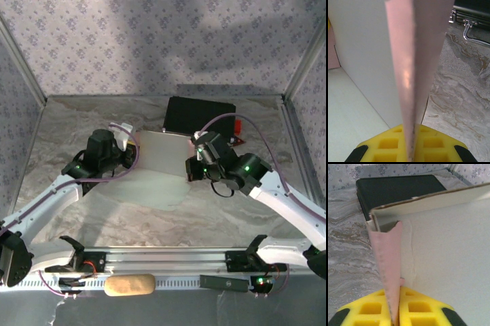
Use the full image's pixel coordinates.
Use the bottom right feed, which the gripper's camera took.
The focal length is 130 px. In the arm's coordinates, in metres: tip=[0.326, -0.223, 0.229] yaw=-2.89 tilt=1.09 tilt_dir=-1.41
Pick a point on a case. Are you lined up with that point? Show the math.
Case: at (398, 189)
Where the gripper would land if it went straight down: (377, 324)
Gap right in the image: about 0.032 m
Gap up in the image: about 0.357 m
Image right, in the arm's axes = (cos(yaw), sin(yaw)) = (cos(-2.89), sin(-2.89)) = (-0.969, -0.249)
Image up, in the arm's axes = (-sin(yaw), cos(yaw)) = (0.249, -0.969)
Move = gap right * image right + gap up * image up = 0.032 * (-0.969, -0.249) + 0.357 * (0.249, -0.969) = (0.058, -0.354) m
Target = tip + move = (0.326, -0.223) + (0.058, -0.354) = (0.384, -0.577) m
Length of the move = sqrt(0.058^2 + (-0.354)^2) = 0.359 m
Lined up (within 0.02 m)? 0.359 >= 0.02, so no
